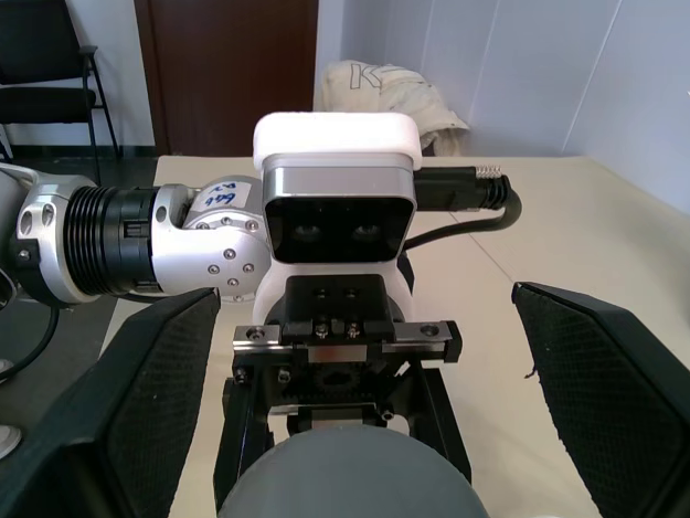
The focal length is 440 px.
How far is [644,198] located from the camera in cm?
73.2

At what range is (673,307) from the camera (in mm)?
483

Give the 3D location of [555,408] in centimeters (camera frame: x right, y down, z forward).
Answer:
(4.2, 3.0, 8.7)

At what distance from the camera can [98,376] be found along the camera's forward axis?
63mm

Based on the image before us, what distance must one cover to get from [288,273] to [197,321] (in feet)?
0.19

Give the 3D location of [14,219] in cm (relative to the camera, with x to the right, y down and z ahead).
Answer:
(-16.0, -1.9, 20.4)

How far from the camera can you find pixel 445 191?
0.14 m

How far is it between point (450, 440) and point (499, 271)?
406 millimetres

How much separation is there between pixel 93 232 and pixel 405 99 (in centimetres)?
113.4

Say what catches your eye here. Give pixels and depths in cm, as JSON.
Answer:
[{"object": "lid", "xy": [348, 483], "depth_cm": 7.1}]

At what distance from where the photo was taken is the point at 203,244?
20.4 centimetres

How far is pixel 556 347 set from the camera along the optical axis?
0.284 ft

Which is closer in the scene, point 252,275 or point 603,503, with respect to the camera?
point 603,503

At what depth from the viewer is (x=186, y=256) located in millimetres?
206

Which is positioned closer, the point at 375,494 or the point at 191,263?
the point at 375,494

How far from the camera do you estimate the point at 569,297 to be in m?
0.09

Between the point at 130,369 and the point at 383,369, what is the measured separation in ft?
0.30

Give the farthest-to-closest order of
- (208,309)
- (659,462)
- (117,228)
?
(117,228) > (208,309) > (659,462)
